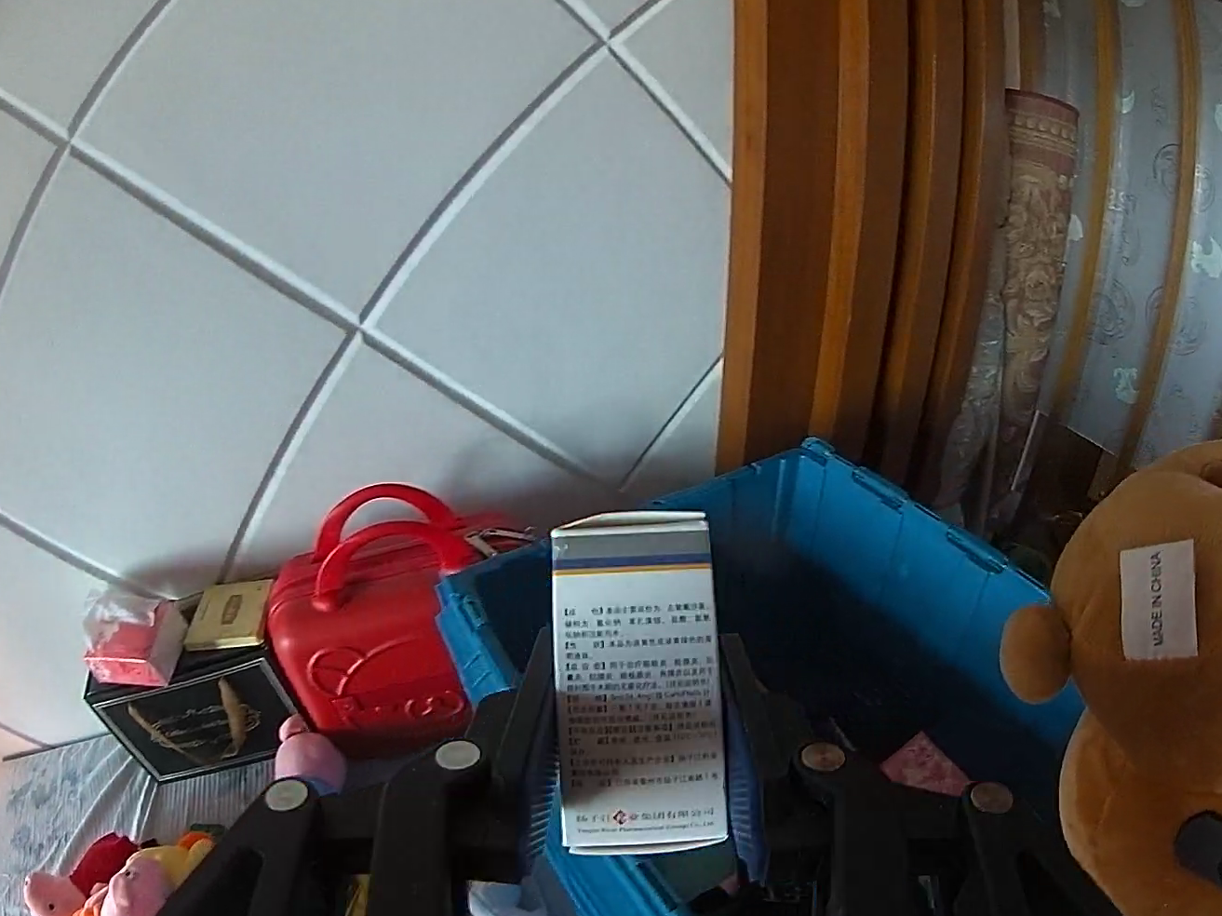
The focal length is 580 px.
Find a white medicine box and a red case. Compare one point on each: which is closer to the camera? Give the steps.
White medicine box: at (637, 683), depth ≈ 10.2 cm
Red case: at (367, 646), depth ≈ 49.6 cm
Comparison: 10.2 < 49.6
Closer to the camera: white medicine box
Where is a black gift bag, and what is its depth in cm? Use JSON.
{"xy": [190, 720], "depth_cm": 48.3}
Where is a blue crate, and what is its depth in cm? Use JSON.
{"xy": [832, 525], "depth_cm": 58.8}
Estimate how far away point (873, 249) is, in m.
0.627
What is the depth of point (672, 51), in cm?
52.6
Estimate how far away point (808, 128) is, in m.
0.542
